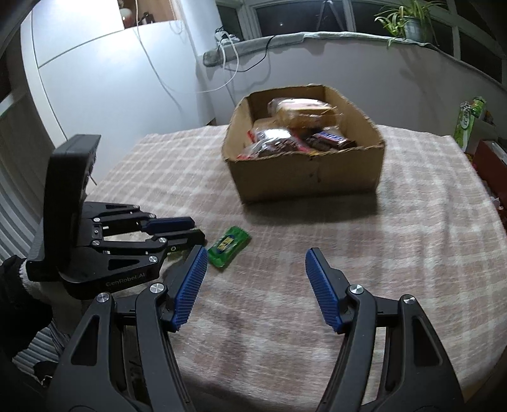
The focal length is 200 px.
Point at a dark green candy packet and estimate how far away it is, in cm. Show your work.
Pixel: (222, 252)
Endpoints: (211, 263), (244, 230)
Size in the image = sqrt((244 - 211)^2 + (263 - 230)^2) = 47 px
Physical size ≈ 4.4 cm
Distance from the camera = focal length * physical size / size in the image = 200 * 4.4 / 47 = 18.7 cm
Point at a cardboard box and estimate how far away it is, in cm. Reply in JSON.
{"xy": [284, 175], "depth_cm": 17.4}
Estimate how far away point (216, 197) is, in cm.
23.9
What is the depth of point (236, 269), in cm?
16.2
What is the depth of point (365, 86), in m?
0.52
